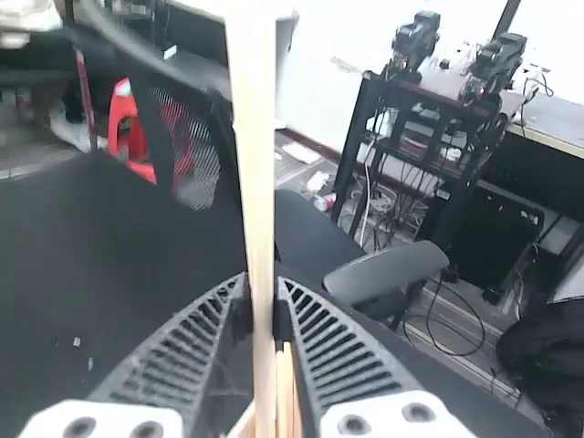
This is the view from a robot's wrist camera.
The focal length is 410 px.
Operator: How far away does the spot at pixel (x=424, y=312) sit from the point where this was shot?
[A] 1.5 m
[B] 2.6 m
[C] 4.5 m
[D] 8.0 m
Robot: A
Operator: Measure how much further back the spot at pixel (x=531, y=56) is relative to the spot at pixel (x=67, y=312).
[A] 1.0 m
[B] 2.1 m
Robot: A
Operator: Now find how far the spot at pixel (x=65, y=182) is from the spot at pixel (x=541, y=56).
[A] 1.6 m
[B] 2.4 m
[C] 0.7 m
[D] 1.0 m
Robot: A
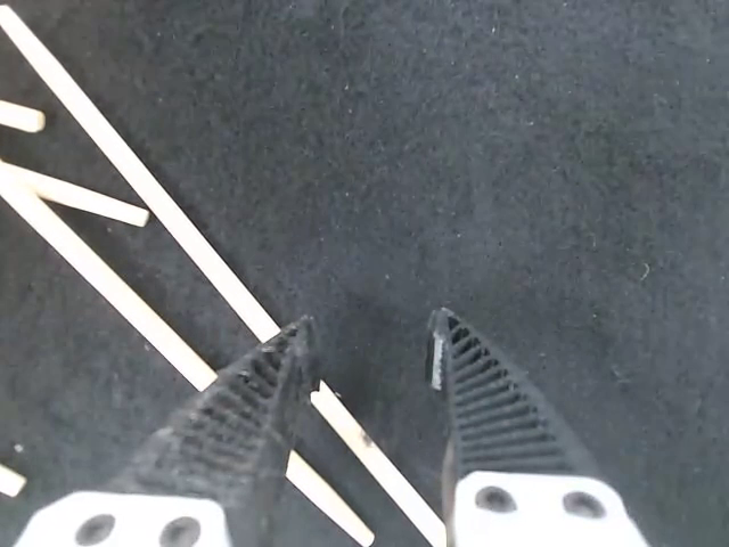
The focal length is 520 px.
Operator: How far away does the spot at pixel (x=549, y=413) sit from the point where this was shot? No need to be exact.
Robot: 0.1 m
